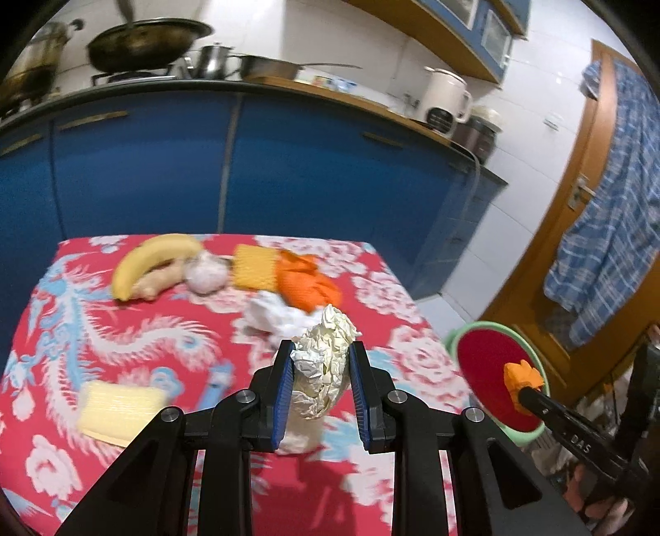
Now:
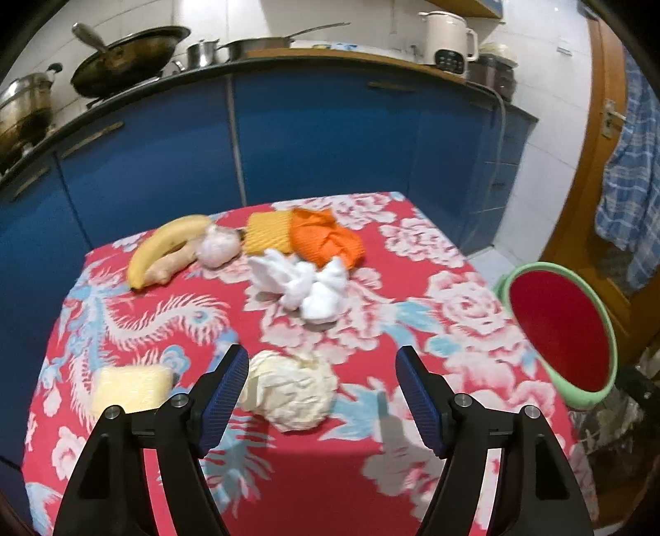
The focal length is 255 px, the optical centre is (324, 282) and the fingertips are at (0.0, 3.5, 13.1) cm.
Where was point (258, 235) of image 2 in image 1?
[247, 270]
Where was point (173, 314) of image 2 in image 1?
[161, 334]
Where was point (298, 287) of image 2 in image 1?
[290, 331]
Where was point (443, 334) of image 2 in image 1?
[402, 380]
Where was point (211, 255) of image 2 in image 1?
[203, 282]
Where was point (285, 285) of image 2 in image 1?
[278, 327]
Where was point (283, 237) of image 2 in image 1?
[271, 277]
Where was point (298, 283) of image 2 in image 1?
[290, 328]
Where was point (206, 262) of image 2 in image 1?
[196, 287]
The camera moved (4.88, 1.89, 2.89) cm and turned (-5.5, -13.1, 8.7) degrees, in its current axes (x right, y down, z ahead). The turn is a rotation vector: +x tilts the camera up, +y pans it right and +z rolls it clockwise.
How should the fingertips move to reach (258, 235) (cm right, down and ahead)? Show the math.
Same point in image 1: (247, 270)
Lens distortion: small
Corrected for the turn = (247, 270) rotated by (5.5, 13.1, -8.7) degrees = (304, 253)
Shift in x = 304 − 258 = 46 px
Pixels from centre = 304 − 324 = -20 px
Depth = (focal length × move right − pixels from centre × move ahead) / shift = (255 × 4.88 − (-20) × 2.89) / 46 = (1244.4 − (-57.8)) / 46 = 1302.2 / 46 = 28.3 cm
Right of the camera ≈ -7.6 cm
Down from the camera ≈ -5.3 cm
Offset = (right, down, depth) − fingertips = (-7.6, -5.3, 28.3) − (0.0, 3.5, 13.1) = (-7.6, -8.8, 15.2) cm
Would the fingertips close on that exact spot? no
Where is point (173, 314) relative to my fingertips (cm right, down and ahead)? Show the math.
Same point in image 1: (161, 334)
Lens distortion: noticeable, but triangulation still works here
Corrected for the turn = (161, 334) rotated by (5.5, 13.1, -8.7) degrees = (242, 322)
Shift in x = 242 − 173 = 69 px
Pixels from centre = 242 − 324 = -82 px
Depth = (focal length × move right − pixels from centre × move ahead) / shift = (255 × 4.88 − (-82) × 2.89) / 69 = (1244.4 − (-236.98)) / 69 = 1481.38 / 69 = 21.5 cm
Right of the camera ≈ -14.7 cm
Down from the camera ≈ 3.1 cm
Offset = (right, down, depth) − fingertips = (-14.7, 3.1, 21.5) − (0.0, 3.5, 13.1) = (-14.7, -0.4, 8.4) cm
Would the fingertips close on that exact spot? no
